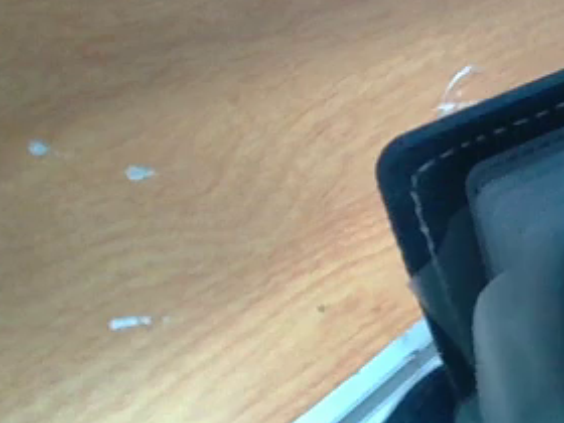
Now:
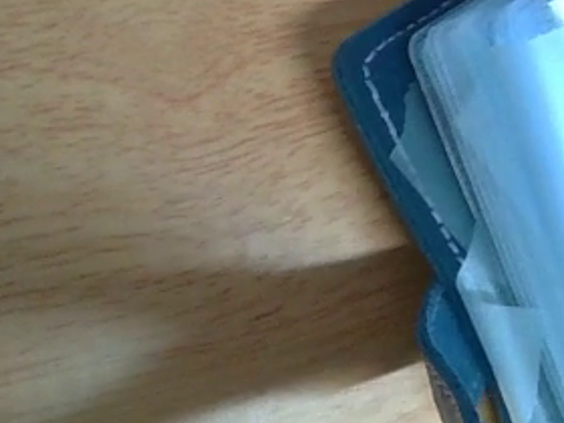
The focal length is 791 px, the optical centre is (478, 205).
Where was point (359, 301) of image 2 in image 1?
out of view
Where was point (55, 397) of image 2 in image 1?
out of view
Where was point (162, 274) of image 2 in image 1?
out of view
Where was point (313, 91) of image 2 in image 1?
out of view
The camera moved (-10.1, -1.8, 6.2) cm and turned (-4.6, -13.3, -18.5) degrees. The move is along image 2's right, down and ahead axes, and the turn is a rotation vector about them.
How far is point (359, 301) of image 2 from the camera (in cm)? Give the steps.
Same point in image 1: out of view, so can't triangulate
Estimated depth ≈ 13.0 cm
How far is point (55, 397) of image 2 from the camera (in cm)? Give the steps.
Same point in image 1: out of view, so can't triangulate
Estimated depth ≈ 10.2 cm
